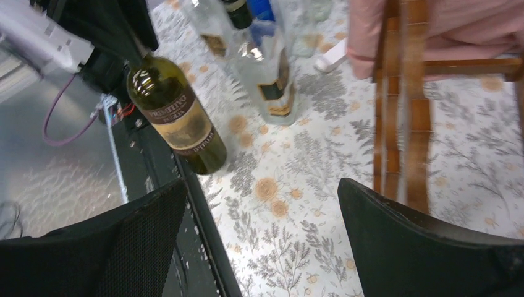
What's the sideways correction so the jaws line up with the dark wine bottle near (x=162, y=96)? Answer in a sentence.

To be in line with the dark wine bottle near (x=162, y=96), the fingertips should slide 12.3 centimetres to the left.

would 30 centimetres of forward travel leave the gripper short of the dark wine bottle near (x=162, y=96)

no

